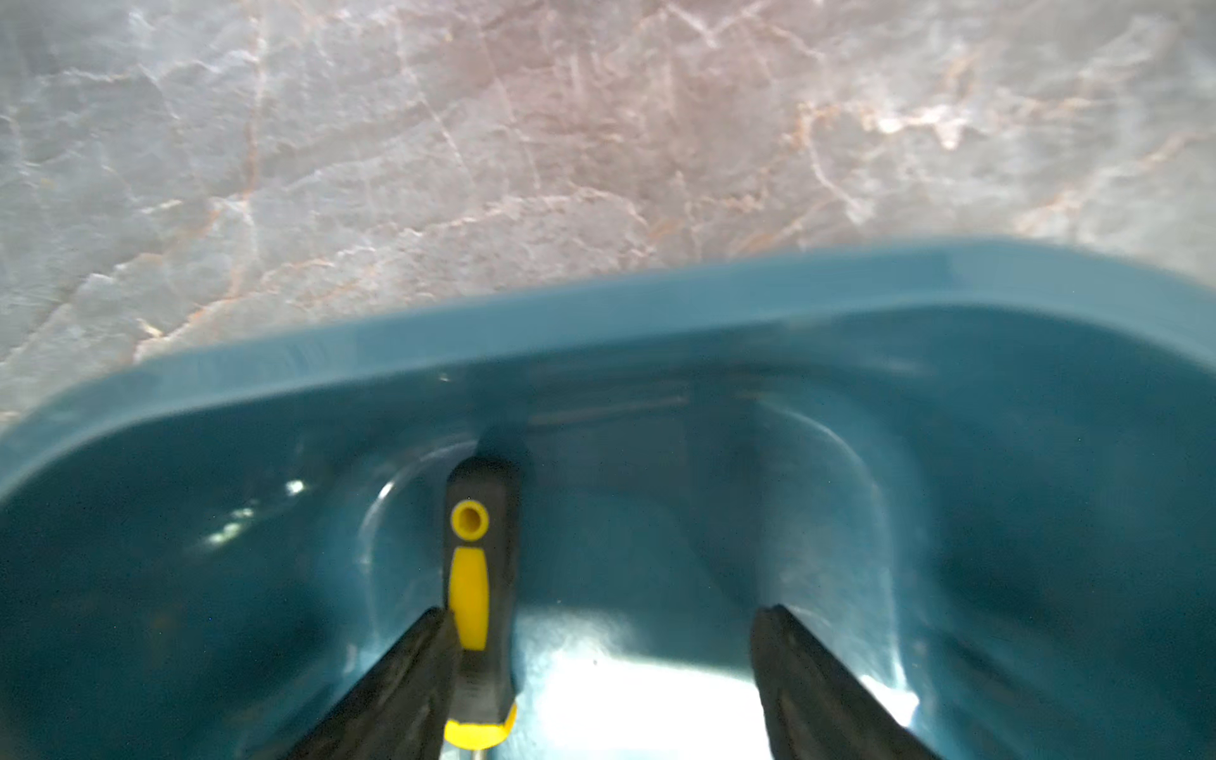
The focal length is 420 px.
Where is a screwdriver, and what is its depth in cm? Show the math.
Pixel: (483, 481)
Opposite edges: (447, 607), (513, 608)
Size in the image = √((513 - 447)² + (608 - 607)²) = 66 px
Actual size ≈ 1.4 cm
Depth = focal length · actual size / size in the image = 420 · 1.4 / 66 = 8.9 cm
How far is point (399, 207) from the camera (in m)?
0.108
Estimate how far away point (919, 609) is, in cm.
9.2
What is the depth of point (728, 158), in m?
0.101
